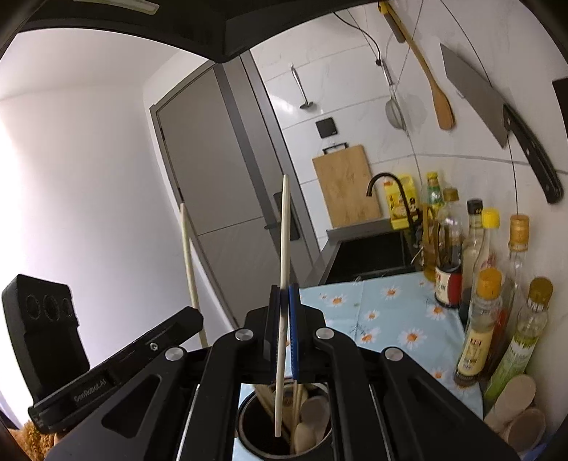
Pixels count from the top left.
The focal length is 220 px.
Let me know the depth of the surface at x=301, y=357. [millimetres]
72 millimetres

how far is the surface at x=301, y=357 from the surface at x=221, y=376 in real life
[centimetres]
3.0 centimetres

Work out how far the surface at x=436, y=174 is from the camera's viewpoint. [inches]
20.4 inches

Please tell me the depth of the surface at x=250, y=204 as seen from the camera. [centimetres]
130.9 centimetres

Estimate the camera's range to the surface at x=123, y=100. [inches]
45.2 inches

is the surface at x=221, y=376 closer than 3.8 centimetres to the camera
nope

